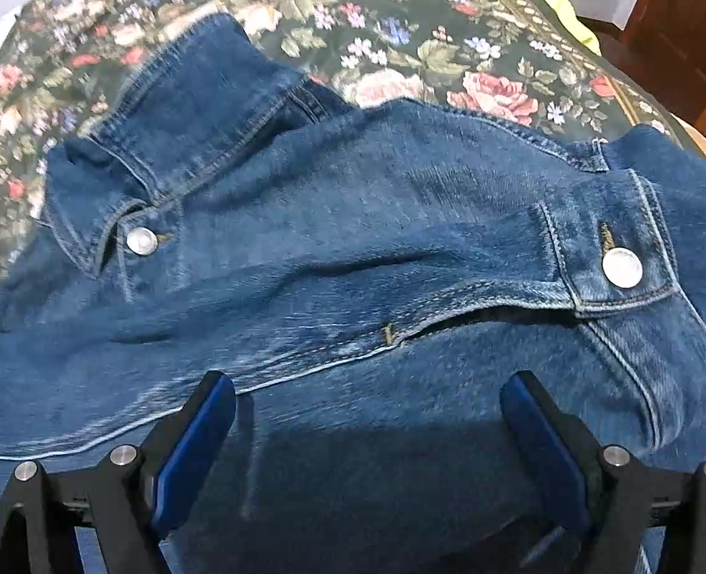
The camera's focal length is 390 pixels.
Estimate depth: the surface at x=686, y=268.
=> Looks like 12 centimeters.
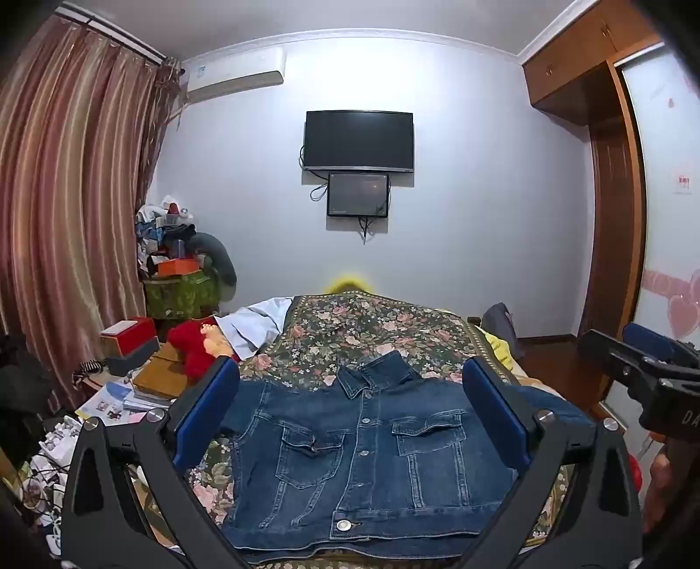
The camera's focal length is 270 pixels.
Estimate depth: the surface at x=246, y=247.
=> Looks like 189 centimeters.
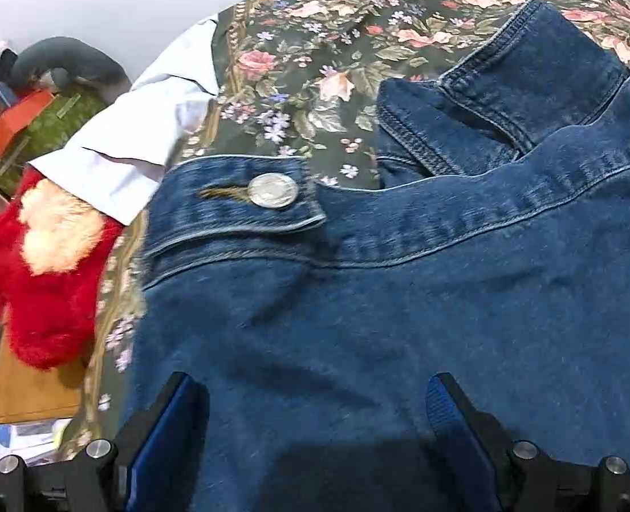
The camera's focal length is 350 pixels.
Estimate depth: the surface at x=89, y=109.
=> Looks like 114 centimeters.
